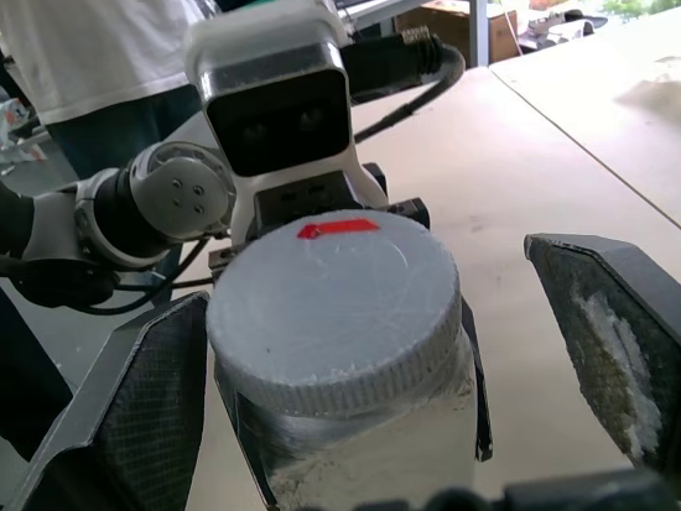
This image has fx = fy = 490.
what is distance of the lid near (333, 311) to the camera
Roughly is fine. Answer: I'd estimate 3 in.
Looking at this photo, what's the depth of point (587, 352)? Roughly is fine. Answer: The camera is 3 in from point (587, 352).
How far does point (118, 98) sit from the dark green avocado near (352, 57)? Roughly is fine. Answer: This image doesn't seem to have a dark green avocado in it.
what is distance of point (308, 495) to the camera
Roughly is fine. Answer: It's about 3 in away.
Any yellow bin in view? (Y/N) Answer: N
